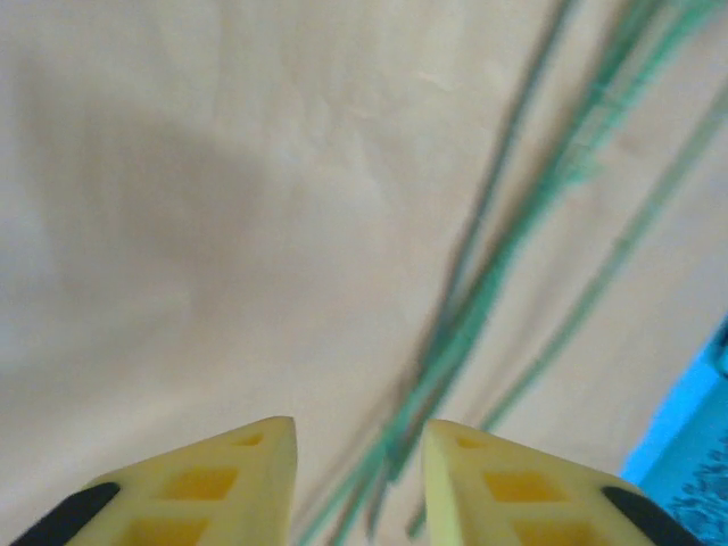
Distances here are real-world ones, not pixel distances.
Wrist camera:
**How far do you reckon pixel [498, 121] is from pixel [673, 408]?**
about 0.547 m

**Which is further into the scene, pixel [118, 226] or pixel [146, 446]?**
pixel [146, 446]

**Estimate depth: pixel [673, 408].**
about 0.539 m

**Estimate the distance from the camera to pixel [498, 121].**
about 0.166 m

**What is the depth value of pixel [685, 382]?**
about 0.509 m

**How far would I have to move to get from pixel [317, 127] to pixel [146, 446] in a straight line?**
about 0.119 m

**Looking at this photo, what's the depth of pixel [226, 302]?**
about 0.141 m

